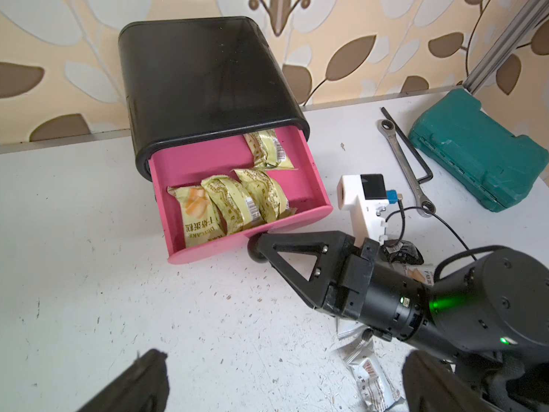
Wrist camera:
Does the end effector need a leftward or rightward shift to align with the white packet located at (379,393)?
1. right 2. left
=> 1
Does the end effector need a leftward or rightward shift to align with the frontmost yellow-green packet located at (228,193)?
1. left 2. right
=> 1
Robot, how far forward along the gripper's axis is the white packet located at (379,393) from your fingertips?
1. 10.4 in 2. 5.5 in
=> 2
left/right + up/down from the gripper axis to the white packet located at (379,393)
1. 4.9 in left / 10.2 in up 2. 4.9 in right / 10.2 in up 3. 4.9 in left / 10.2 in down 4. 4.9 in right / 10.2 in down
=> 4
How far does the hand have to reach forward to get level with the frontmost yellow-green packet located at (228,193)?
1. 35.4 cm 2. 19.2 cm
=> 2
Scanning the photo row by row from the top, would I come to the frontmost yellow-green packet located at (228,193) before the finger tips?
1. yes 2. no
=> 1
